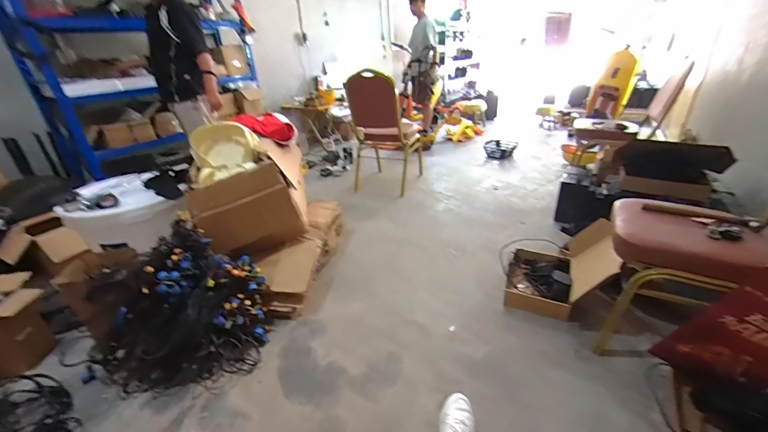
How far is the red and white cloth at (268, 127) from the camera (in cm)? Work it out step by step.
Edges: (237, 115), (295, 139)
Real size ≈ 30.7 cm
Size in pixels = √((295 − 237)² + (139 − 115)²) = 63 px
Focal length ≈ 330 px
Distance = focal length × real size / size in pixels = 330 × 30.7 / 63 = 160.8 cm
